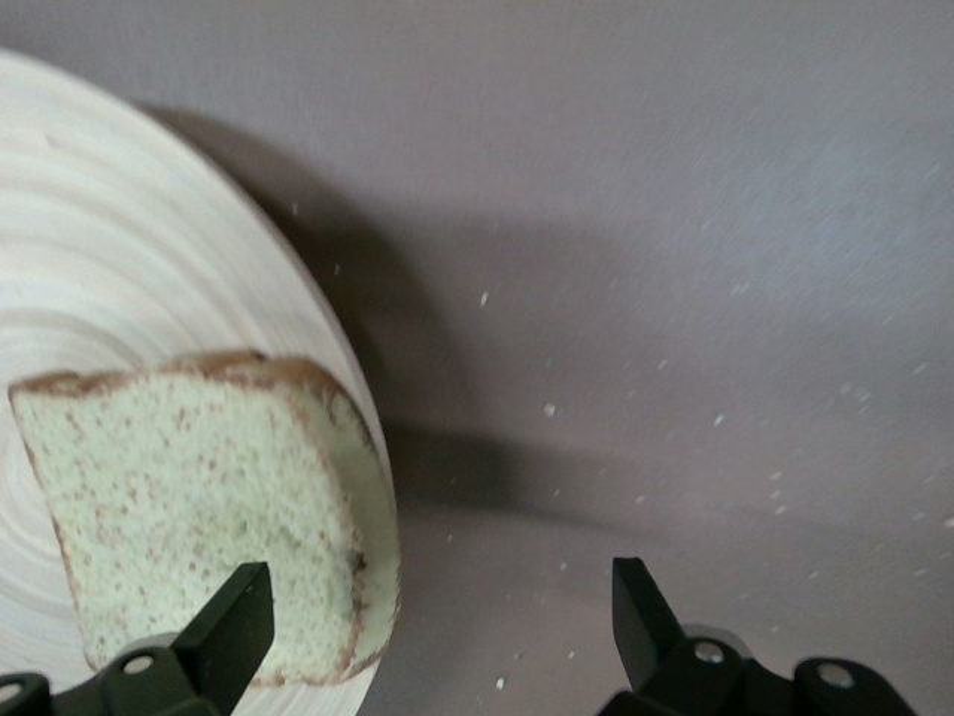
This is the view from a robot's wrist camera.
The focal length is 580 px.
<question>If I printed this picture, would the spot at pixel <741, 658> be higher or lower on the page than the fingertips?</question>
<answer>In the picture, the spot at pixel <741, 658> appears lower than the fingertips.</answer>
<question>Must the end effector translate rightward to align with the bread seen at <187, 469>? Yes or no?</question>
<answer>No</answer>
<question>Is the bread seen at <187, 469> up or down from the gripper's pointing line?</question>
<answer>It's up in the gripper's frame.</answer>
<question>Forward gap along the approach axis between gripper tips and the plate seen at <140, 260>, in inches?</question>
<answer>Roughly 1.6in ahead of the tips.</answer>
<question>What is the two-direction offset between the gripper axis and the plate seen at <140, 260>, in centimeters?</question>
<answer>Go 10.3cm left and 8.9cm up.</answer>
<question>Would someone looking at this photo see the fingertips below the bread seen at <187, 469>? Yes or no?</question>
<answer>Yes.</answer>
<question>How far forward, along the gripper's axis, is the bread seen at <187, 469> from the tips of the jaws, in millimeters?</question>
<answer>About 19mm along the axis.</answer>
